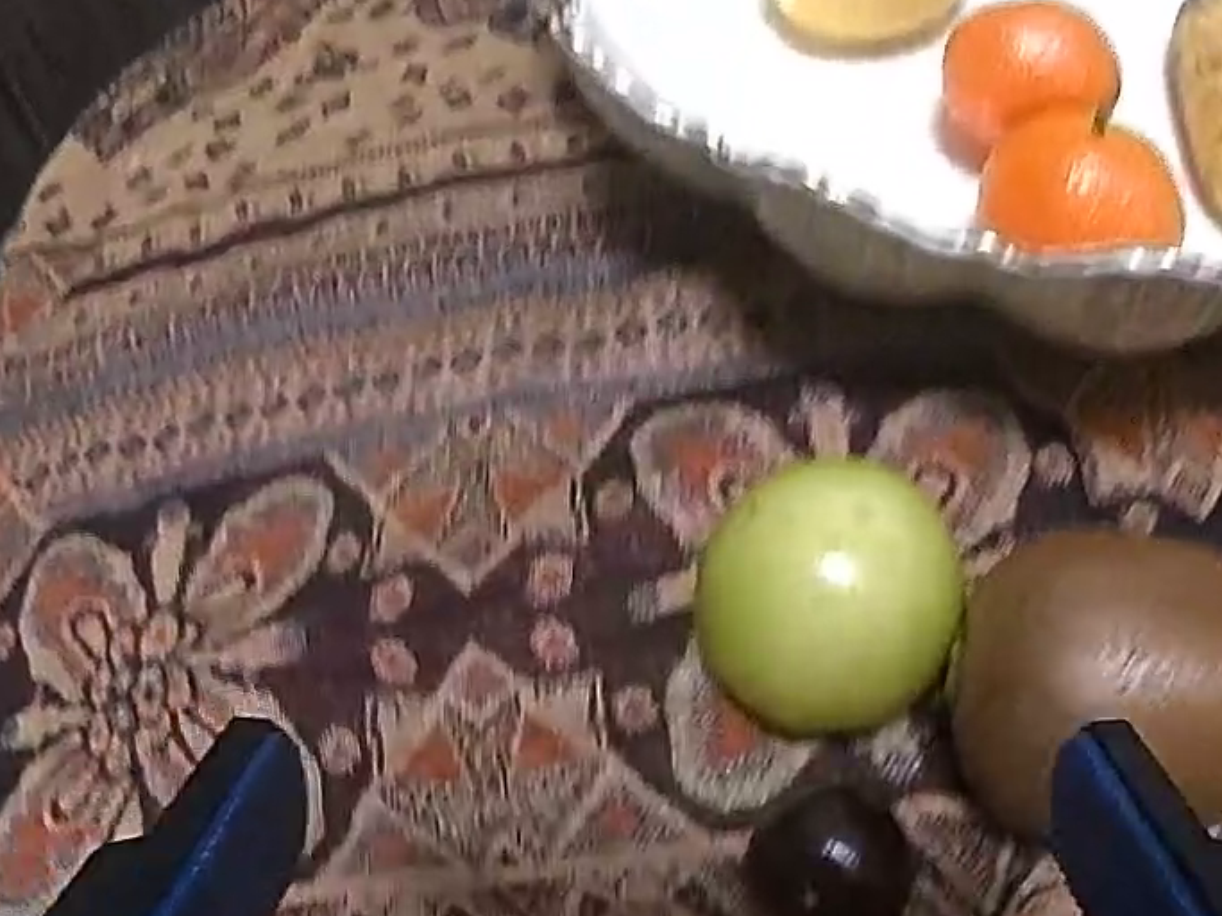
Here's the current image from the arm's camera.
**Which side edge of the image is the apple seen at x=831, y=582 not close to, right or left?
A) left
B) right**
A

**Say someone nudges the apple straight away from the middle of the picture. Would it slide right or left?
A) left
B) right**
B

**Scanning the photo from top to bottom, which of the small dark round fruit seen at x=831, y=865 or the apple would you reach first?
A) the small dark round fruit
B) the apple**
B

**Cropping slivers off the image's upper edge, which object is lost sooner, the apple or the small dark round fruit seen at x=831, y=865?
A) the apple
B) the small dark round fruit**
A

